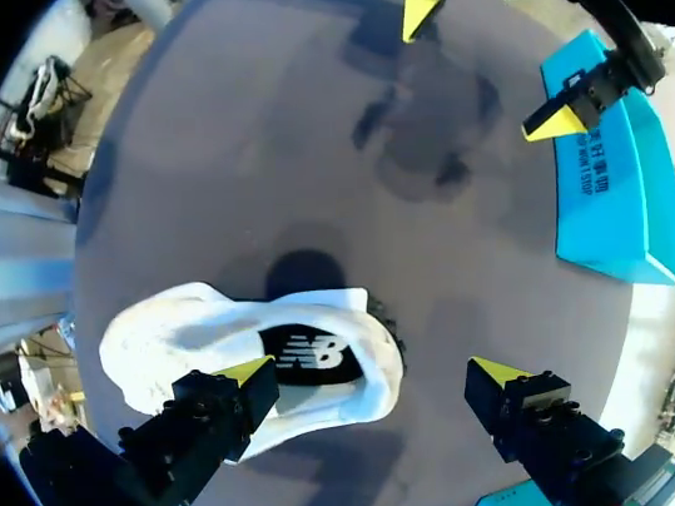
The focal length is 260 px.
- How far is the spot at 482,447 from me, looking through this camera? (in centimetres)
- 24.4 cm
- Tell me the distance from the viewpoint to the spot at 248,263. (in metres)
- 0.236 m
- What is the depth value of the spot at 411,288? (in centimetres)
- 24.5 cm
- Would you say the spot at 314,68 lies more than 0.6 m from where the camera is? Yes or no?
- No
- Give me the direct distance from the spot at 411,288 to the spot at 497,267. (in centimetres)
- 10.8 cm
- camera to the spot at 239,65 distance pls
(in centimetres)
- 24.3 cm
